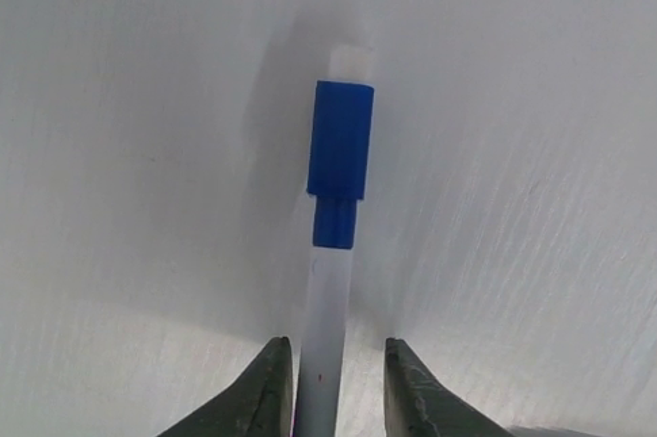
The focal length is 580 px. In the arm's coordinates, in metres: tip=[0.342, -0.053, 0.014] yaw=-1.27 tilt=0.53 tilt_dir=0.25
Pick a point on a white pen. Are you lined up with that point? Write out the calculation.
White pen: at (343, 99)
Going straight down, the gripper lands at: (338, 350)
Error right in the picture ≈ 0.002 m
Error up in the picture ≈ 0.062 m
Picture right, in the arm's axes = (cos(yaw), sin(yaw)) = (cos(-1.27), sin(-1.27)) = (0.296, -0.955)
Picture up, in the arm's axes = (-sin(yaw), cos(yaw)) = (0.955, 0.296)
Move = error right * picture right + error up * picture up = 0.002 * (0.296, -0.955) + 0.062 * (0.955, 0.296) = (0.060, 0.016) m
Target = tip + move = (0.342, -0.053) + (0.060, 0.016) = (0.402, -0.037) m
Distance to move = sqrt(0.060^2 + 0.016^2) = 0.062 m
Lined up (within 0.02 m)? 0.062 >= 0.02, so no
